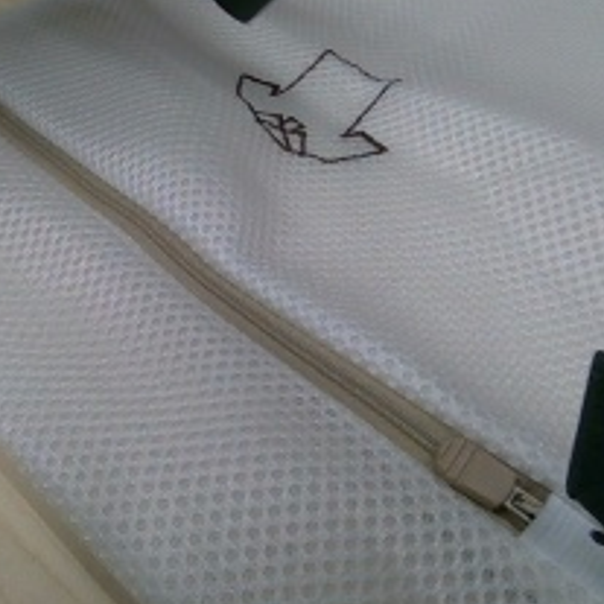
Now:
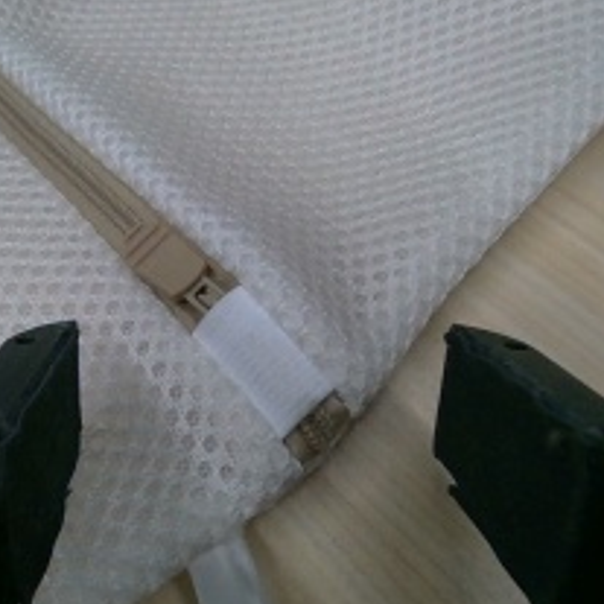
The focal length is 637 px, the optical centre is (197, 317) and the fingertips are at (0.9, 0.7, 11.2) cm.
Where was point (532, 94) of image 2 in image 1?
out of view
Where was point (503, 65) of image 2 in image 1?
out of view
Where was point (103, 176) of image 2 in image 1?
[387, 393]
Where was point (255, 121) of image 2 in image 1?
[478, 332]
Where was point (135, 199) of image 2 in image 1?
[423, 410]
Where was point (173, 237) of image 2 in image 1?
[481, 453]
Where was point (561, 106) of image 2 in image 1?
out of view
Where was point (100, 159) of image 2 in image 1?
[383, 379]
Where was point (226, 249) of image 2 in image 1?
[532, 462]
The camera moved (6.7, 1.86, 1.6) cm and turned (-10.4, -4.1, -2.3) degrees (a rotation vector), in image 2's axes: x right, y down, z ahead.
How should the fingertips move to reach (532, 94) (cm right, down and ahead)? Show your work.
Match in image 1: out of view, so can't triangulate
Depth ≈ 12.4 cm
Right of the camera = (x - centre x) × depth / focal length = (532 - 197) × 12.4 / 637 = 6.5 cm
Down from the camera = (y - centre y) × depth / focal length = (94 - 317) × 12.4 / 637 = -4.3 cm
Offset = (right, down, depth) - fingertips = (6.5, -4.3, 12.4) - (0.9, 0.7, 11.2) = (5.6, -5.0, 1.2) cm
Between the fingers? no
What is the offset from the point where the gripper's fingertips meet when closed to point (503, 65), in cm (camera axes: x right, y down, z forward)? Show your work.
Match in image 1: out of view, so can't triangulate
Depth ≈ 13.0 cm
Right of the camera = (x - centre x) × depth / focal length = (503 - 197) × 13.0 / 637 = 6.2 cm
Down from the camera = (y - centre y) × depth / focal length = (65 - 317) × 13.0 / 637 = -5.1 cm
Offset = (right, down, depth) - fingertips = (6.2, -5.1, 13.0) - (0.9, 0.7, 11.2) = (5.3, -5.8, 1.8) cm
Between the fingers? no
